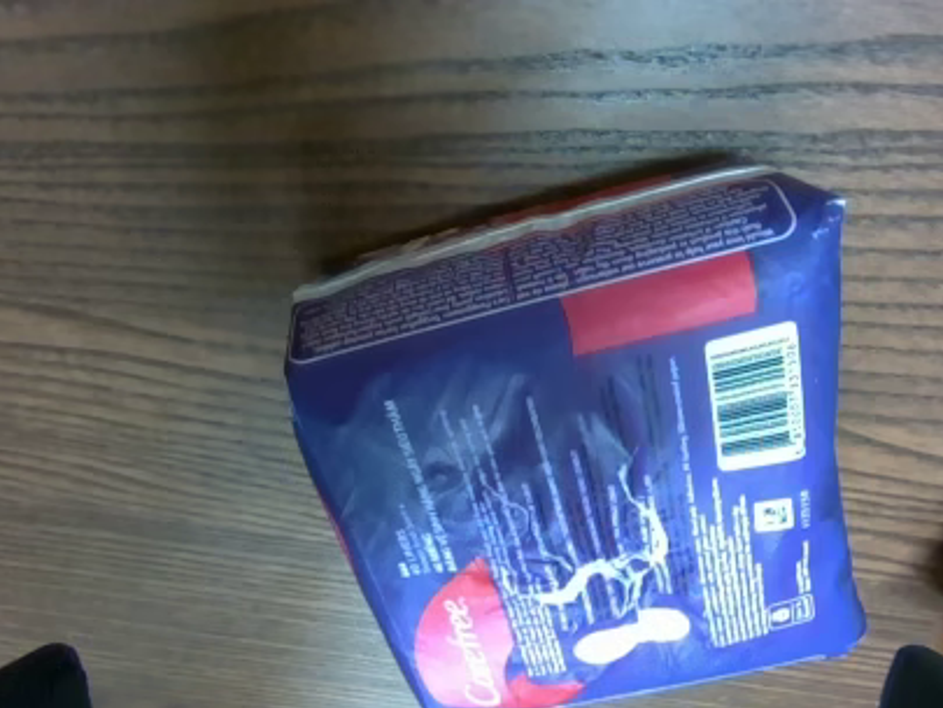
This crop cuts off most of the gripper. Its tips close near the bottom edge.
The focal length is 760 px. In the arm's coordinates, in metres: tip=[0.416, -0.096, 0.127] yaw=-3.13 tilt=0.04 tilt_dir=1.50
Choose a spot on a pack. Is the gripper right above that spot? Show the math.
Pack: at (562, 369)
Spot straight below the gripper: (466, 413)
Gap right in the picture ~ 0.020 m
Gap up in the picture ~ 0.011 m
Picture right, in the arm's axes = (cos(yaw), sin(yaw)) = (cos(-3.13), sin(-3.13)) = (-1.000, -0.012)
Picture up, in the arm's axes = (-sin(yaw), cos(yaw)) = (0.012, -1.000)
Move = gap right * picture right + gap up * picture up = 0.020 * (-1.000, -0.012) + 0.011 * (0.012, -1.000) = (-0.020, -0.011) m
Goal = tip + move = (0.416, -0.096) + (-0.020, -0.011) = (0.396, -0.107) m
Distance to move = sqrt((-0.020)**2 + (-0.011)**2) = 0.023 m
Lined up (within 0.02 m)? 0.023 >= 0.02, so no
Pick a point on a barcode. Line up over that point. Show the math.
Barcode: at (753, 359)
Spot straight below the gripper: (466, 413)
Gap right in the picture ~ 0.059 m
Gap up in the picture ~ 0.013 m
Picture right, in the arm's axes = (cos(yaw), sin(yaw)) = (cos(-3.13), sin(-3.13)) = (-1.000, -0.012)
Picture up, in the arm's axes = (-sin(yaw), cos(yaw)) = (0.012, -1.000)
Move = gap right * picture right + gap up * picture up = 0.059 * (-1.000, -0.012) + 0.013 * (0.012, -1.000) = (-0.059, -0.014) m
Goal = tip + move = (0.416, -0.096) + (-0.059, -0.014) = (0.357, -0.110) m
Distance to move = sqrt((-0.059)**2 + (-0.014)**2) = 0.061 m
Lined up before moving (within 0.02 m)? 0.061 >= 0.02, so no
